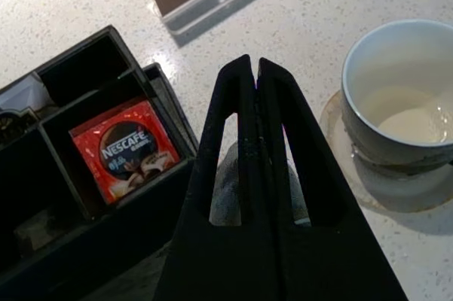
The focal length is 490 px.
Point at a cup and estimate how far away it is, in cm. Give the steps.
Pixel: (392, 150)
Opposite edges: (432, 21), (436, 169)
Apparent size = √((436 − 432)² + (169 − 21)²) = 148 px
Physical size ≈ 9.4 cm
Distance = focal length × physical size / apparent size = 490 × 9.4 / 148 = 31.1 cm
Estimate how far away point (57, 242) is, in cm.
32.3
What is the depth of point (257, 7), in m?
0.464
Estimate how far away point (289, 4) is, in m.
0.460
